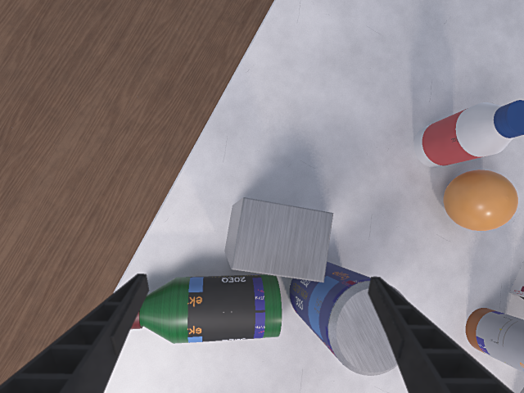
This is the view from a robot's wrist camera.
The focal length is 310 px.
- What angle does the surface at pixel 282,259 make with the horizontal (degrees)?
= 0
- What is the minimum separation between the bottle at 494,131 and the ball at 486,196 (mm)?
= 13
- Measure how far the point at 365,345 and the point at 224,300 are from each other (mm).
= 118
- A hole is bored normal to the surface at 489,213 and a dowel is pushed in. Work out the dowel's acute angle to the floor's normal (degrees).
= 38
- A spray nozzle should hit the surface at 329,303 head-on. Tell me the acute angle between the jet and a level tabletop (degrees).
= 0
